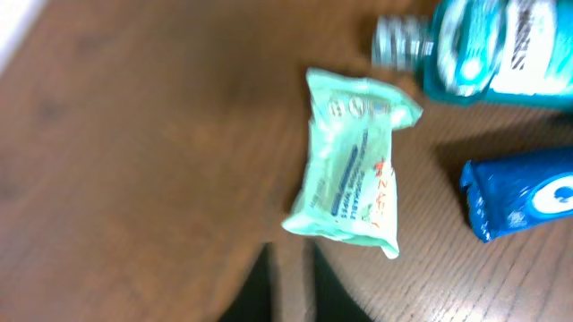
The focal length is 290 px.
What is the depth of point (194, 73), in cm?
27.5
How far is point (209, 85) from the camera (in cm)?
27.2
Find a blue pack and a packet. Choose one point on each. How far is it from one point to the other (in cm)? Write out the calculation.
Blue pack: at (517, 186), depth ≈ 18.2 cm
Packet: at (343, 211), depth ≈ 21.8 cm
Gap across the image ≈ 10.6 cm
Depth gap = 21.8 - 18.2 = 3.6 cm
Straight-line distance = √(gap across the image² + depth gap²) = √(10.6² + 3.6²) = 11.2 cm
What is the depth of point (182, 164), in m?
0.272
